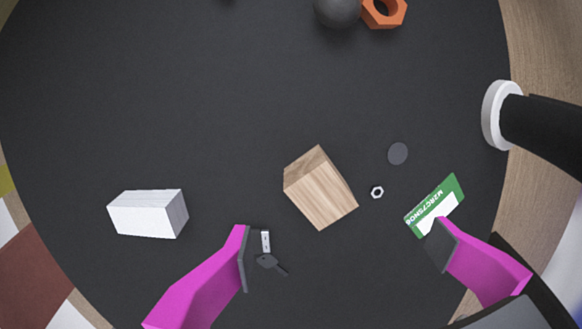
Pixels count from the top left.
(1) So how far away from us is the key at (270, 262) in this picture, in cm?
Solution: Approximately 26.0cm.
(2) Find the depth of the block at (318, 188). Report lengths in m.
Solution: Looks like 0.176m.
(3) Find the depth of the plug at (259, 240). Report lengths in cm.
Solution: 24.0cm or so.
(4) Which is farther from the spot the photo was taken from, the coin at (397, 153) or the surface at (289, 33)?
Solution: The coin at (397, 153), by depth.
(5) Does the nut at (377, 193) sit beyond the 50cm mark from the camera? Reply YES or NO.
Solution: NO
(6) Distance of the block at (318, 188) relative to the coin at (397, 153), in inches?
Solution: The distance is about 4.0in.
